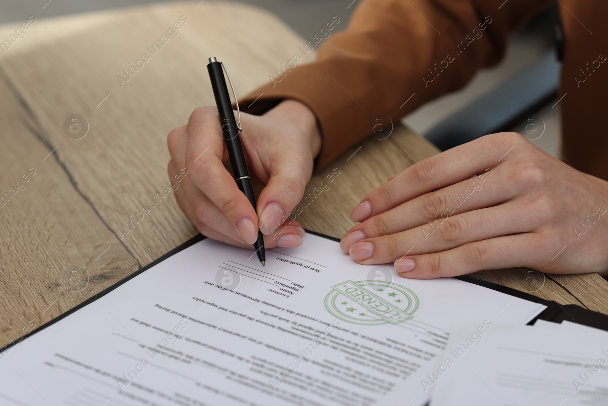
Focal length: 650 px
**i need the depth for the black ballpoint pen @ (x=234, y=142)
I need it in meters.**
Looks like 0.386 meters.

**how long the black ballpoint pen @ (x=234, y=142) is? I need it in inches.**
Estimated 5.0 inches.

